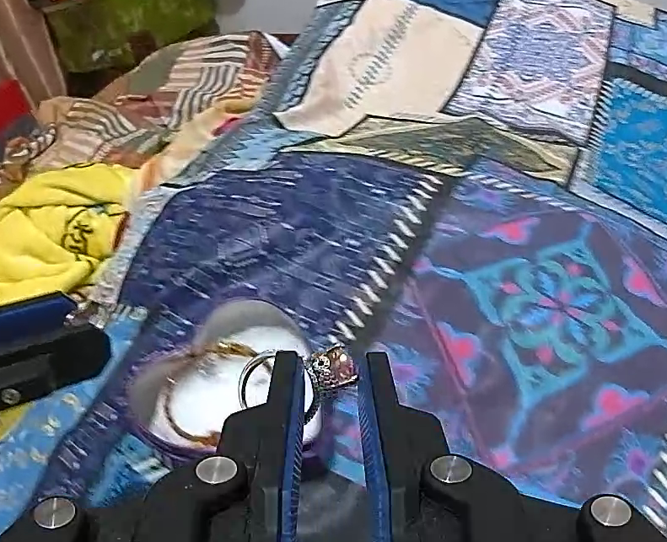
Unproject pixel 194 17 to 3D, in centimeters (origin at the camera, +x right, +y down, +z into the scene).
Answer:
(-47.9, -87.1, 160.2)

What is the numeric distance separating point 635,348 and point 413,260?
0.477ft

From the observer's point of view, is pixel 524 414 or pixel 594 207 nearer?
pixel 524 414

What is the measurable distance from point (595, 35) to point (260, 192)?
1.709 feet

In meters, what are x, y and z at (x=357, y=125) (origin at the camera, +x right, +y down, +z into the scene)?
(0.026, -0.159, 0.554)

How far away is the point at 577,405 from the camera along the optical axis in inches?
9.72

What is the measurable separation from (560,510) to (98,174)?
601 millimetres

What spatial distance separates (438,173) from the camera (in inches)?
14.41

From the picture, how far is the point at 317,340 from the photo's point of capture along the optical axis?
303 mm

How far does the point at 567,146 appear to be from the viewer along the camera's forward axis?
47.8 cm

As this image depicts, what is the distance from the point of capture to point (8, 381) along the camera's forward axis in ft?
0.408

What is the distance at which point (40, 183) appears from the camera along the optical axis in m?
0.527

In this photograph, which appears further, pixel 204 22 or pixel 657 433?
pixel 204 22

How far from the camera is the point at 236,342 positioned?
27.6 centimetres

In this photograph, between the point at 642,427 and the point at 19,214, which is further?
the point at 19,214

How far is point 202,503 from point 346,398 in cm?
20.3

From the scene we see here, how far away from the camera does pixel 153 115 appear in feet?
3.217

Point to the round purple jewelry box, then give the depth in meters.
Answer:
[170, 431], 0.242 meters

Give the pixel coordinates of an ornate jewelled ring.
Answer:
(330, 367)
